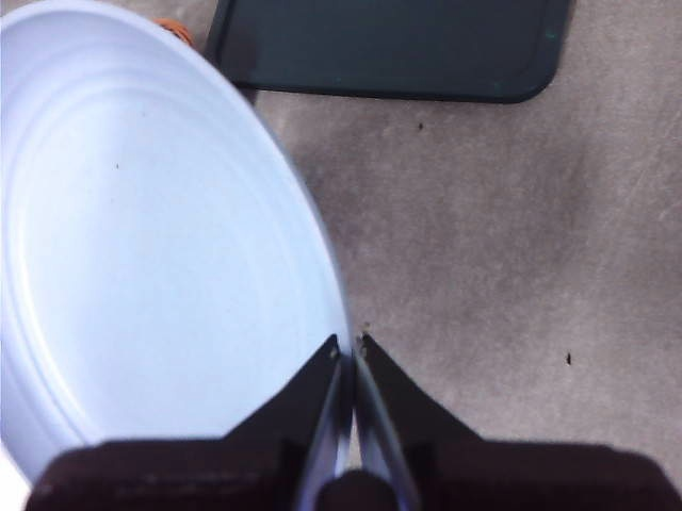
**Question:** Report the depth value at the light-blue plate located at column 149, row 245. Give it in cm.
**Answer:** 18.0

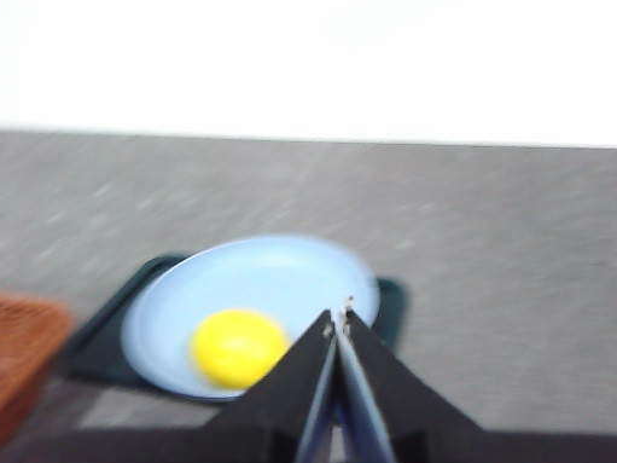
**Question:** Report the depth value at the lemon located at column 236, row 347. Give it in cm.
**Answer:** 37.8

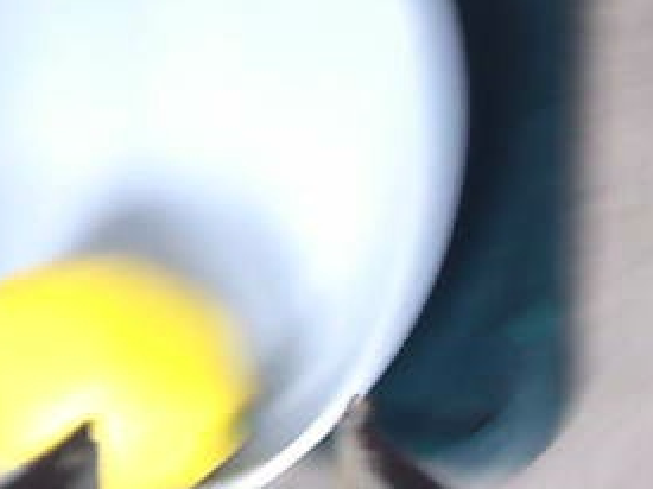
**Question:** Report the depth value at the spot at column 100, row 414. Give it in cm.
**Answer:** 22.9

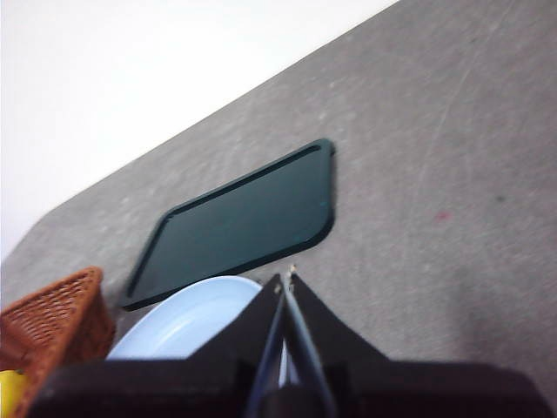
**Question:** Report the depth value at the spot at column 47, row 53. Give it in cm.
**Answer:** 74.8

